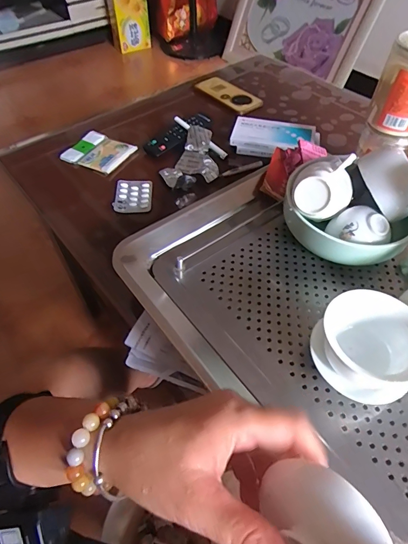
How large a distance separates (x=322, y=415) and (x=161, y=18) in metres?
2.552

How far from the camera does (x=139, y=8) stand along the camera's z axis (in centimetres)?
206.0

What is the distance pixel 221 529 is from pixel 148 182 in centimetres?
53.7

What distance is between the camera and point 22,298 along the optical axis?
3.745 ft

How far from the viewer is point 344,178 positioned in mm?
418

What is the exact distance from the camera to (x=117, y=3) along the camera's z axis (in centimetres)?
203.2

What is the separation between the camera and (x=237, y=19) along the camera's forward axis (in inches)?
81.26

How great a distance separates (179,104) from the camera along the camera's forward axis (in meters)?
0.805

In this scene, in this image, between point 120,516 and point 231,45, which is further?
point 231,45

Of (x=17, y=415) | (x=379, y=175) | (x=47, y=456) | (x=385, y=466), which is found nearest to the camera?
(x=47, y=456)

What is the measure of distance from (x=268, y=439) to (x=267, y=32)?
7.973ft

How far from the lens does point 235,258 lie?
463 millimetres

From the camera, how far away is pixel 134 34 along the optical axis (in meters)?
2.189

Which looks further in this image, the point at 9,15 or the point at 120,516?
the point at 9,15

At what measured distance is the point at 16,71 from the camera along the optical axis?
1983mm

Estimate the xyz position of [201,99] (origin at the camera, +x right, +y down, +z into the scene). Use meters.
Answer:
(-0.006, -0.400, 0.805)

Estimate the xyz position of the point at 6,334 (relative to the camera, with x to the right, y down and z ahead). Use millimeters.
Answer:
(-618, 194, 1102)

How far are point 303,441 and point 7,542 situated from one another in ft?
0.764

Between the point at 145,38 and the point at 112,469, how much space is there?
2.598 metres

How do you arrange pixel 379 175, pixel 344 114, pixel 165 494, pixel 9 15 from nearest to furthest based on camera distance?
pixel 165 494, pixel 379 175, pixel 344 114, pixel 9 15

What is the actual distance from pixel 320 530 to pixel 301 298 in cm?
27.6

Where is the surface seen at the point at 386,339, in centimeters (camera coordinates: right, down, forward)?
(17.6, 6.4, 34.4)
